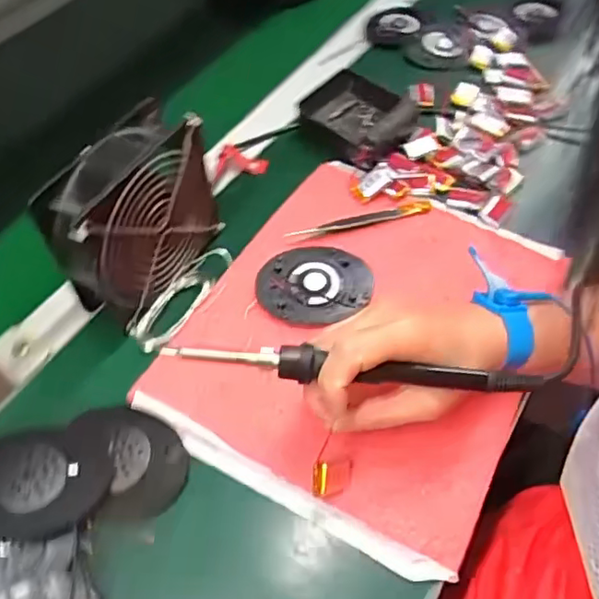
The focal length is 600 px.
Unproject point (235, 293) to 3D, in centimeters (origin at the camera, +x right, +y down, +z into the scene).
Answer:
(-4.7, -0.5, 44.8)

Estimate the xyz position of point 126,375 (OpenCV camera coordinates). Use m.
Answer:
(-0.121, 0.053, 0.426)

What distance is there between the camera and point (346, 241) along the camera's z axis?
1.586 feet

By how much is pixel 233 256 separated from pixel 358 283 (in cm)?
10.6

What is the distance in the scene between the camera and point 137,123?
424mm

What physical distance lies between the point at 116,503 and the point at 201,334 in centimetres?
12.4

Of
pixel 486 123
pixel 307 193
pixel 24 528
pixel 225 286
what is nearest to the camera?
pixel 24 528

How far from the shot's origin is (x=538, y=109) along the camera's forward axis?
59.0cm

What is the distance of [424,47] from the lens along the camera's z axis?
669mm

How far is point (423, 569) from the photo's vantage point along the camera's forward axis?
0.35 metres

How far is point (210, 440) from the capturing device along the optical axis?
39.6cm

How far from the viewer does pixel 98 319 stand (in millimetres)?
448

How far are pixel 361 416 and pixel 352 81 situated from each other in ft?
1.22

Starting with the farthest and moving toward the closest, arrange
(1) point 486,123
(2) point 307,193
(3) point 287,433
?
(1) point 486,123, (2) point 307,193, (3) point 287,433

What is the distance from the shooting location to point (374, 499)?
14.43 inches

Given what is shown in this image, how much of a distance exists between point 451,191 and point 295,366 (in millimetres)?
267

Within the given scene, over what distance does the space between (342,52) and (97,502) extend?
1.717ft

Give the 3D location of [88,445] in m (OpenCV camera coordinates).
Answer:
(-0.133, 0.092, 0.385)

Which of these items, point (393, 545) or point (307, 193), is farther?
point (307, 193)

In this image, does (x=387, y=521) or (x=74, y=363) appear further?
(x=74, y=363)

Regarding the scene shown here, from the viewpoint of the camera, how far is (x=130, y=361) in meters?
0.43

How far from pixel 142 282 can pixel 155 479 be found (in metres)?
0.14

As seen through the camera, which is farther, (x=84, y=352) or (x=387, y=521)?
(x=84, y=352)
